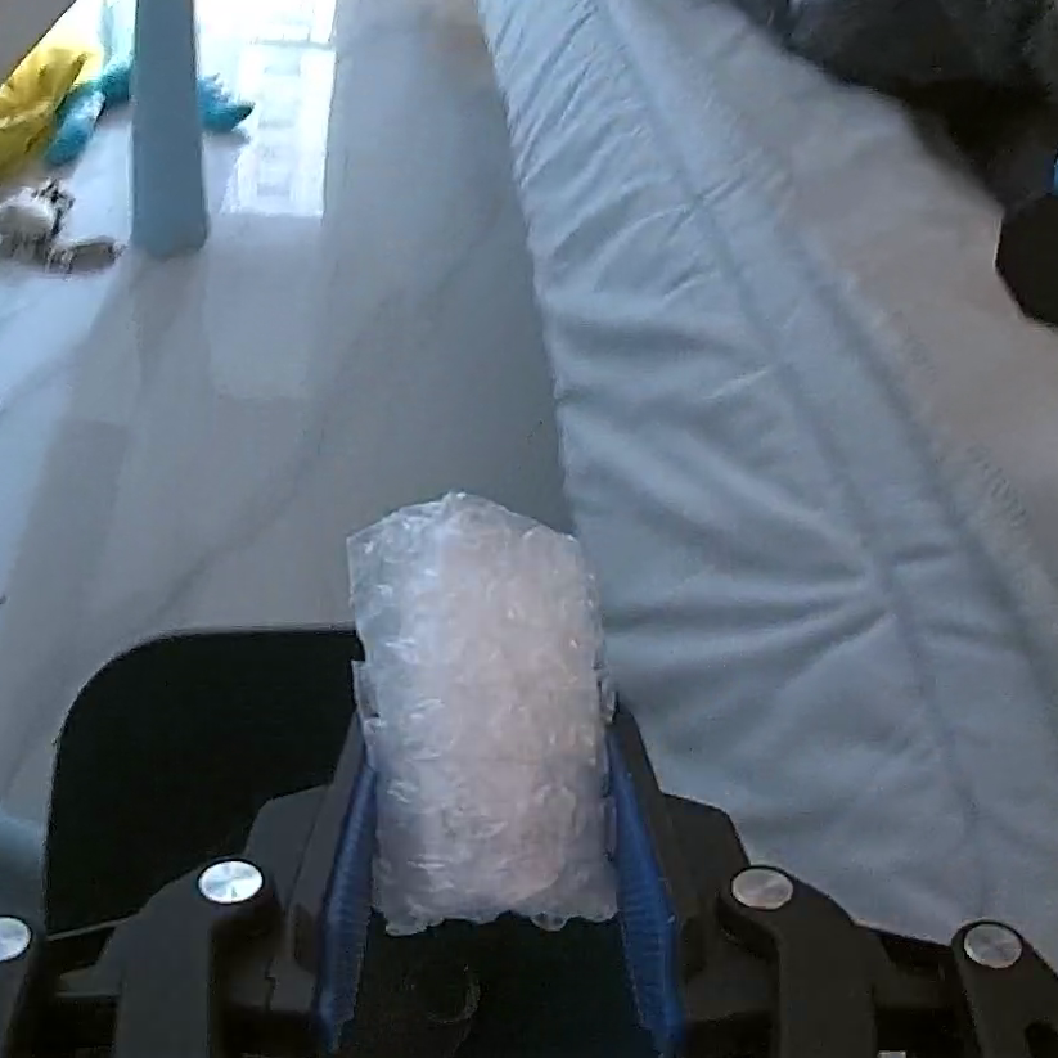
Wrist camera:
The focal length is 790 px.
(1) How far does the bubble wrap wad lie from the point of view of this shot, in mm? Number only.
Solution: 103
